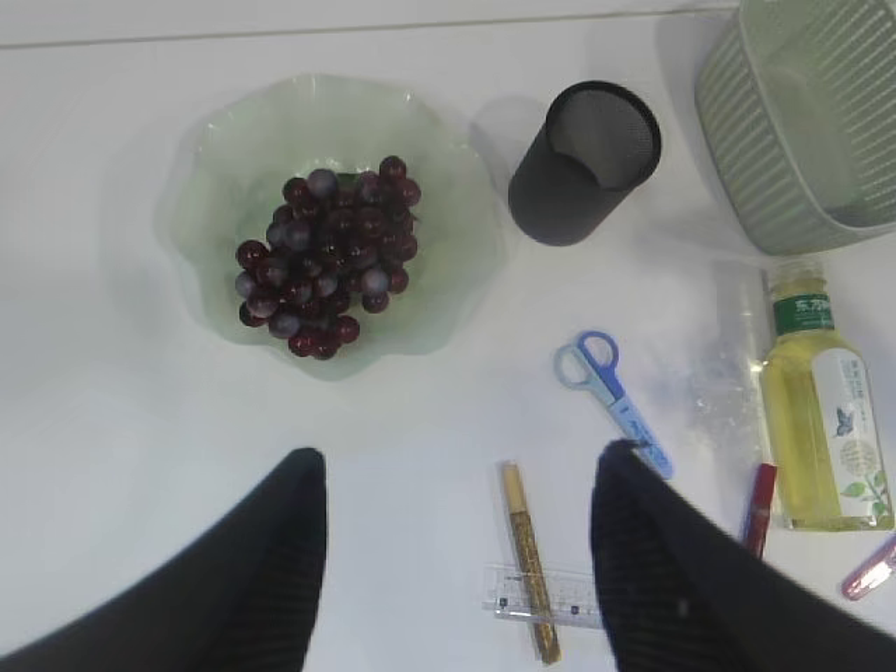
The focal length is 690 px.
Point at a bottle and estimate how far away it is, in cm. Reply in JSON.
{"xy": [822, 433], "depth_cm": 49.6}
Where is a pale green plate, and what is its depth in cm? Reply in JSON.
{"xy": [310, 122], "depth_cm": 50.8}
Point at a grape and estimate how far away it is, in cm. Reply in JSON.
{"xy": [249, 252], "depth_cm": 42.1}
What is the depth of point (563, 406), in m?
0.521
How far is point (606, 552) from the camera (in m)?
0.110
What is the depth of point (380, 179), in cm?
44.8
